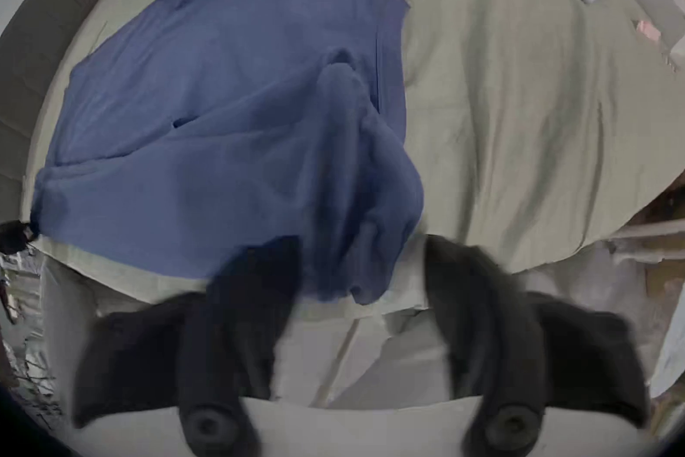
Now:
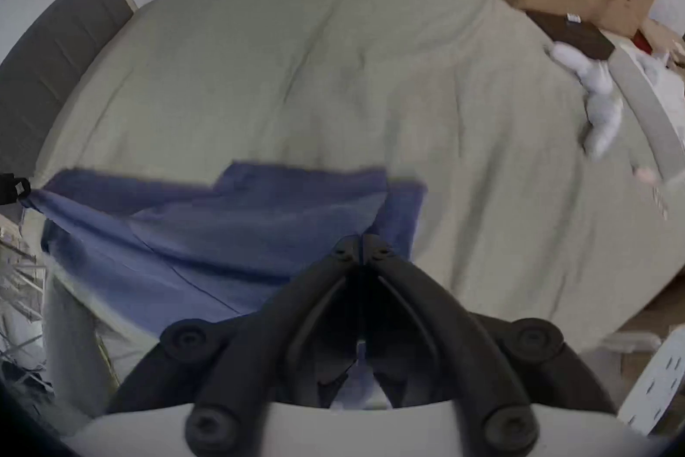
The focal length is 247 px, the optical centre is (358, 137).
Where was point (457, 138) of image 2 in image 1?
out of view
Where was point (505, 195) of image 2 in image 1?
[506, 13]
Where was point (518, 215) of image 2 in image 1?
[527, 33]
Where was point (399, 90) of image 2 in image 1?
out of view
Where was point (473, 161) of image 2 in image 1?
out of view
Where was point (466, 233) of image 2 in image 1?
[473, 45]
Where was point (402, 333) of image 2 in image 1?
on the gripper
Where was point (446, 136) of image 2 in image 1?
out of view
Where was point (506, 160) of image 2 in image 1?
out of view
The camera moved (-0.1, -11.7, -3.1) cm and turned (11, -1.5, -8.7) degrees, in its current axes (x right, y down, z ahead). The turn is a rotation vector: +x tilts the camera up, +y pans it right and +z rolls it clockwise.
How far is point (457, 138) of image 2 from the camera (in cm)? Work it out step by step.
Same point in image 1: out of view, so can't triangulate
Depth ≈ 27.0 cm
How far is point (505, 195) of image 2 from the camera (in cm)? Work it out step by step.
Same point in image 1: (506, 13)
Lens distortion: too large to triangulate
Depth ≈ 22.8 cm
